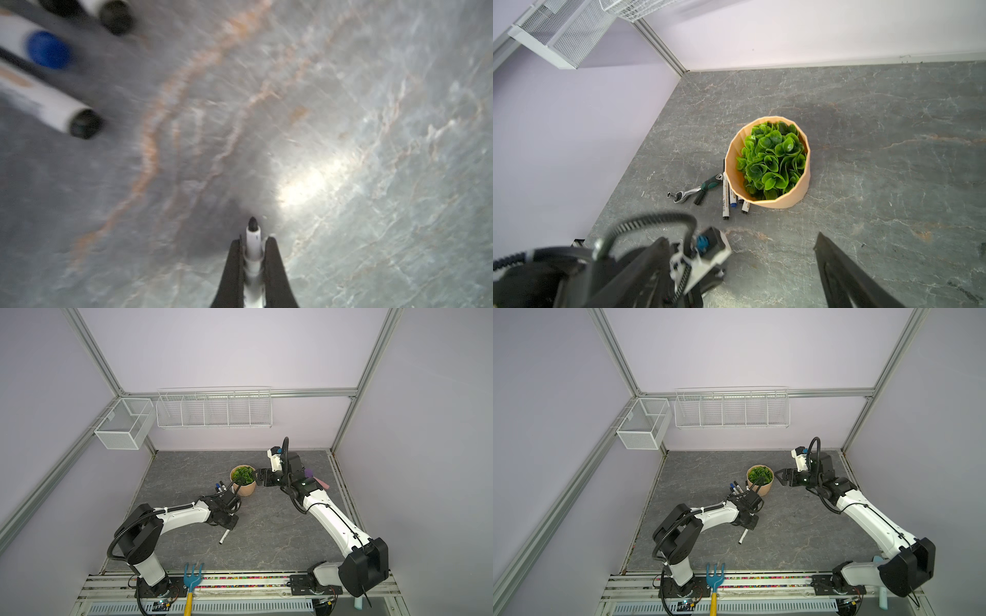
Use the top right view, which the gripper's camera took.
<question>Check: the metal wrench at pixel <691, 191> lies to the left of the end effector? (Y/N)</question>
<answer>Y</answer>
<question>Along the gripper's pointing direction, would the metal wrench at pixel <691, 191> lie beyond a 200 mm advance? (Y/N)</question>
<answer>Y</answer>
